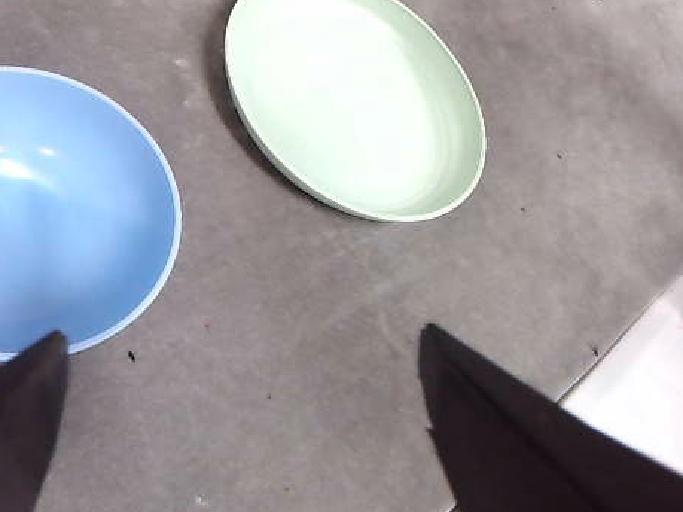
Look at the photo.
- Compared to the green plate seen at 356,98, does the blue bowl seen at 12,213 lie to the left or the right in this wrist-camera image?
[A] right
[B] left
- [B]
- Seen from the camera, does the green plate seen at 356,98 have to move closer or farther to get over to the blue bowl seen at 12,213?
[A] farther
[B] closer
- [B]
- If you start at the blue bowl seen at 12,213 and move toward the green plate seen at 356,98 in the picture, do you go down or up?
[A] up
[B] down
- [A]
